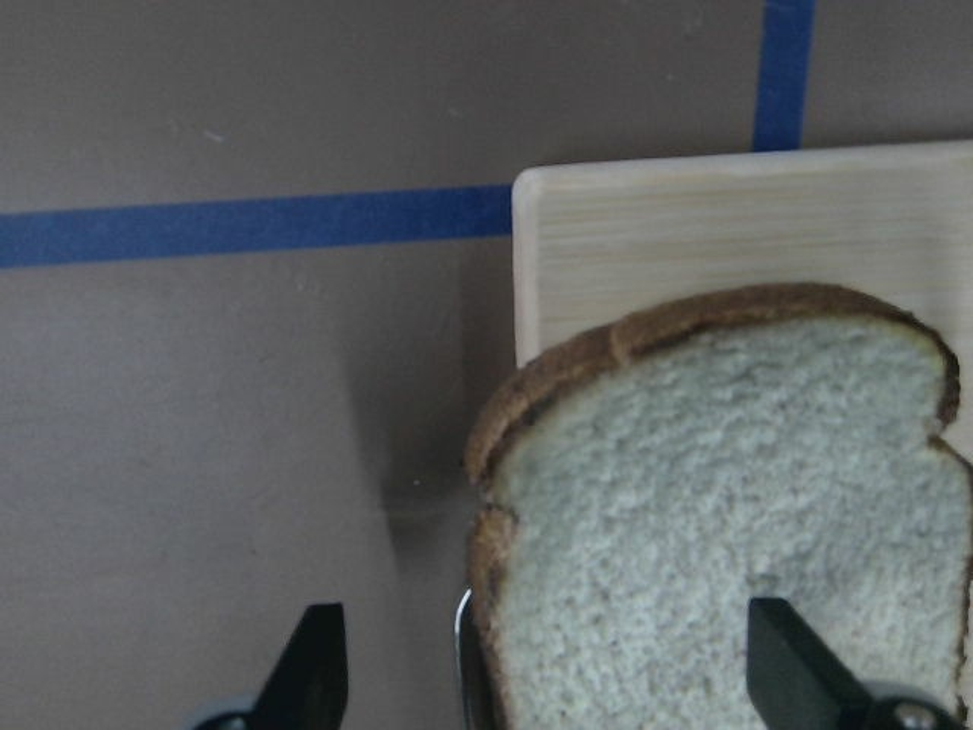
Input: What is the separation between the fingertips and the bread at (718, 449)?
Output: 59 millimetres.
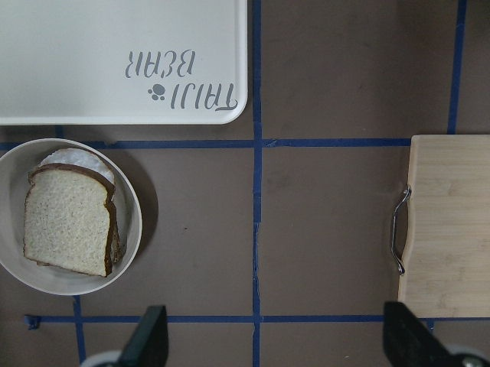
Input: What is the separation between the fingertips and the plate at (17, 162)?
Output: 406 millimetres.
